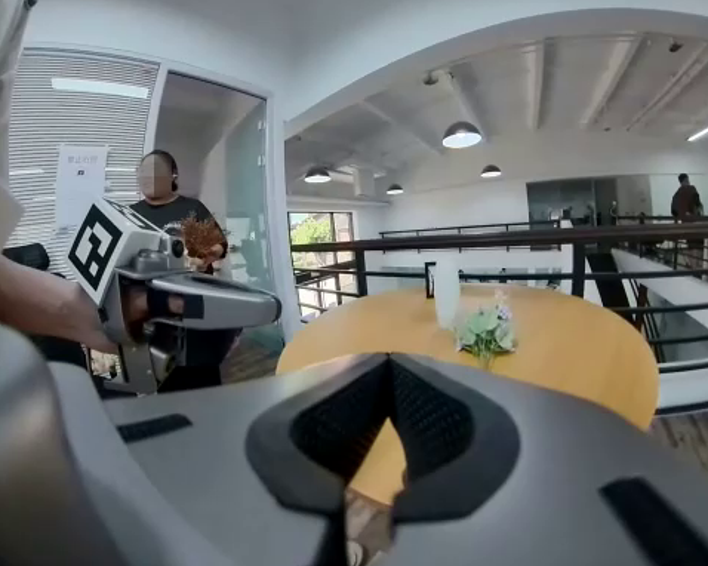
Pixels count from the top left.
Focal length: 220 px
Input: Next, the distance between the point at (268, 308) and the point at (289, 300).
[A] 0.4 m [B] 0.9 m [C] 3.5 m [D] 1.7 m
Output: [D]
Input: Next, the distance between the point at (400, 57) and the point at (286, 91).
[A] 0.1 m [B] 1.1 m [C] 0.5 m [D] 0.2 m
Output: [B]
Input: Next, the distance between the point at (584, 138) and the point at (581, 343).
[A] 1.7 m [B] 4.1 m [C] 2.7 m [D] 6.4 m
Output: [D]
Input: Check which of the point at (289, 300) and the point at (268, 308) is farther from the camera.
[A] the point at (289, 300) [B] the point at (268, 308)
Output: [A]
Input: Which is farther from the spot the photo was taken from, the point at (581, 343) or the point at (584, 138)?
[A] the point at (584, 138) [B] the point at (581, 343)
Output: [A]
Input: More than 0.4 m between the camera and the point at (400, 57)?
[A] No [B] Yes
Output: [B]
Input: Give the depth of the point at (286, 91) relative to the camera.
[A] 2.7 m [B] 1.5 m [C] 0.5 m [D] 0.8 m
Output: [B]
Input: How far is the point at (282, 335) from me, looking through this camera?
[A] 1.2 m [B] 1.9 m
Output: [B]
